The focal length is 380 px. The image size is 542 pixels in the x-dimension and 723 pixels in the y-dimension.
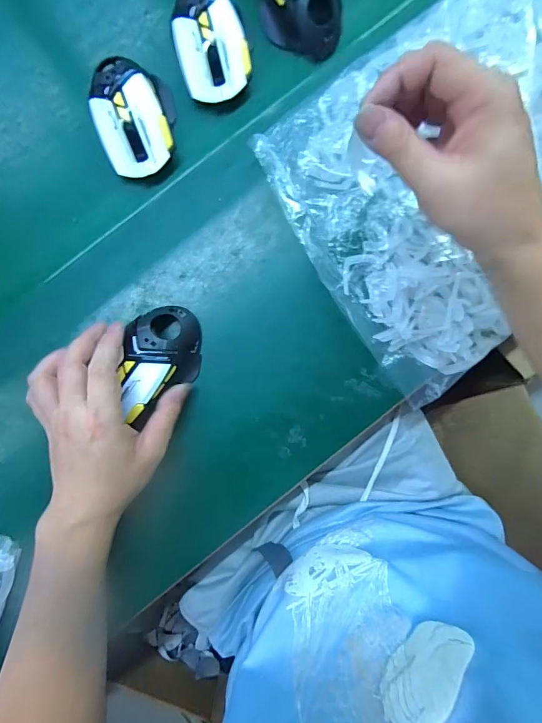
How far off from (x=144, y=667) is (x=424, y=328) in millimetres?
1127

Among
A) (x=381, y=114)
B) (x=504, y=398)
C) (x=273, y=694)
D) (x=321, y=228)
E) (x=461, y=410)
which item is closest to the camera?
(x=381, y=114)

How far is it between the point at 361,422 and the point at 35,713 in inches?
13.30

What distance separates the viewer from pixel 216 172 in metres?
0.351

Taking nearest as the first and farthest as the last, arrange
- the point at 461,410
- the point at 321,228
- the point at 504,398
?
1. the point at 321,228
2. the point at 504,398
3. the point at 461,410

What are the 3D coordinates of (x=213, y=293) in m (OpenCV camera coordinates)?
(-0.056, -0.066, 0.364)

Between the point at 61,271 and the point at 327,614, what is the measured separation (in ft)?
1.293

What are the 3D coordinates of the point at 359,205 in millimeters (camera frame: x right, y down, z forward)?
(84, -148, 357)

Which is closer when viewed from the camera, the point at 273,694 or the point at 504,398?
the point at 273,694

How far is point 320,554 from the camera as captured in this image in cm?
35.9

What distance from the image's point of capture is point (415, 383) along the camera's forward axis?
35.8 cm

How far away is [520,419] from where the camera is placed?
18.72 inches

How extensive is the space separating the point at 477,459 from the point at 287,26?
554mm

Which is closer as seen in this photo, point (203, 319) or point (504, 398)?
point (203, 319)

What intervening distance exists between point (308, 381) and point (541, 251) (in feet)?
0.672

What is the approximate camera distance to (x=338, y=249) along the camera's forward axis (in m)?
0.359

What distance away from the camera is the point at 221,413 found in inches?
14.45

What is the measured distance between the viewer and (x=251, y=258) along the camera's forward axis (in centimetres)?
36.4

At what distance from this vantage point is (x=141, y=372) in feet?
1.057

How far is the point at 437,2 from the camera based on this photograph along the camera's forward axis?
34.8 centimetres

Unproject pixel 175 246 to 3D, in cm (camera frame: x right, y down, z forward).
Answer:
(-9.2, -11.0, 36.1)

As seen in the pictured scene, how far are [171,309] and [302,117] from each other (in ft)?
0.710

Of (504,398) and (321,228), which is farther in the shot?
(504,398)
